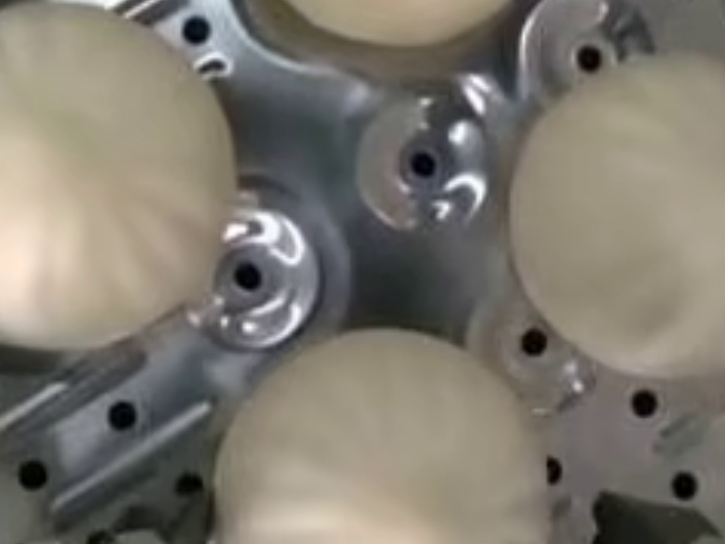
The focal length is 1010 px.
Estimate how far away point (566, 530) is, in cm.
24.7
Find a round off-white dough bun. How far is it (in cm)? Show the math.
Position in the image: (53, 161)
Edges: (55, 4), (55, 348)
Size in the image = 348 − 4 = 344 px
True size ≈ 7.1 cm
Depth = focal length × true size / size in the image = 1010 × 7.1 / 344 = 20.8 cm
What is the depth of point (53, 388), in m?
0.24
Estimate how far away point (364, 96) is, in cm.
24.8
